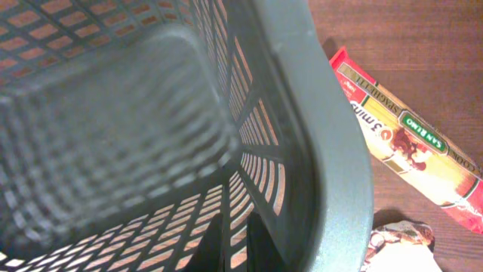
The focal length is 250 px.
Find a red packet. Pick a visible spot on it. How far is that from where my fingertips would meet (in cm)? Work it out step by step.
Where the fingertips would meet: pixel (238, 225), depth ~ 9.5 cm
Red packet: pixel (408, 143), depth ~ 32.4 cm
Ahead = object depth - fingertip depth = 32.4 - 9.5 = 22.9 cm
Right of the fingertips ~ 22.6 cm
Down from the fingertips ~ -2.3 cm
Total distance = sqrt(ahead**2 + right**2 + down**2) = sqrt(22.9**2 + 22.6**2 + (-2.3)**2) = 32.3 cm
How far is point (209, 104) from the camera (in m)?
0.334
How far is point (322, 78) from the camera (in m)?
0.082
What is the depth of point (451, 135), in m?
0.356
